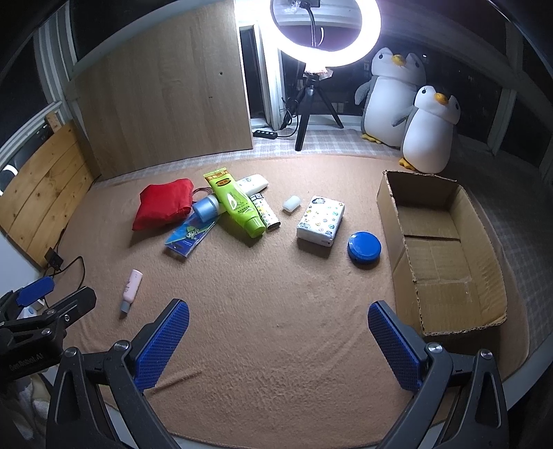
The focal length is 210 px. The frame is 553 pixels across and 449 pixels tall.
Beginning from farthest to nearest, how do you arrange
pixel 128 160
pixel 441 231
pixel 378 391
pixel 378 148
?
1. pixel 128 160
2. pixel 378 148
3. pixel 441 231
4. pixel 378 391

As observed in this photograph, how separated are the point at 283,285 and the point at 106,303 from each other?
12.44 inches

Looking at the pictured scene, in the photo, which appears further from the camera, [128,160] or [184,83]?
[128,160]

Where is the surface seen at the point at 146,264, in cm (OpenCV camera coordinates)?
(-22.8, 4.3, 32.0)

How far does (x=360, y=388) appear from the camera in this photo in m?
0.187

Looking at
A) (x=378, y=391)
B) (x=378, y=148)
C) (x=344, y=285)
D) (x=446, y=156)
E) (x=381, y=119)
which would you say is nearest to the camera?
(x=378, y=391)

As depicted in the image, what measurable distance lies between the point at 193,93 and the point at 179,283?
0.432m

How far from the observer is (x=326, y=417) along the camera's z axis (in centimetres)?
17.2

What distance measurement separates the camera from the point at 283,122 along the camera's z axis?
531 millimetres

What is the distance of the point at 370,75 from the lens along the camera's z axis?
1.364 ft

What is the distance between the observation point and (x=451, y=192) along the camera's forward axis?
0.972ft

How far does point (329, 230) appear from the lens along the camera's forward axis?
0.290 m

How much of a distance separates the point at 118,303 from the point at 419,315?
0.426 m

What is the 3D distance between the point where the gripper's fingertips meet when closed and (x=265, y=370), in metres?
0.144

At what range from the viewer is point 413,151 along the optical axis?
36.4cm

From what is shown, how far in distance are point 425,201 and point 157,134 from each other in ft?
2.155

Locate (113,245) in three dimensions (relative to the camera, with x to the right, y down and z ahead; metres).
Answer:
(-0.348, 0.013, 0.355)

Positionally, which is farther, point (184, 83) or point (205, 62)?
point (184, 83)

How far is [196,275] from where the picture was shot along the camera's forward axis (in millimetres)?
300

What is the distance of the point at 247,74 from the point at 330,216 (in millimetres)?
474

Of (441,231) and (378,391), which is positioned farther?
(441,231)

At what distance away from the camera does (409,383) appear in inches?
2.25

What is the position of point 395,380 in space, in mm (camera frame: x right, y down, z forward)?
(141, 168, 184)

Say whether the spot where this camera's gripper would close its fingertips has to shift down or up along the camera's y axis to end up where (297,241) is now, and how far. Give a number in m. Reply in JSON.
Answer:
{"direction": "up", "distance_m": 0.034}

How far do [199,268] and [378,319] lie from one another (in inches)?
10.66

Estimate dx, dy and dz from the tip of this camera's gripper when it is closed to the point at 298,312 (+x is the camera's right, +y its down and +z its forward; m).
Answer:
(0.025, 0.055, 0.126)

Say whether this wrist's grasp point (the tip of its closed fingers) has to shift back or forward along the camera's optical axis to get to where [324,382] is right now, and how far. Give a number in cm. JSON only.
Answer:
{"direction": "forward", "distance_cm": 6.9}
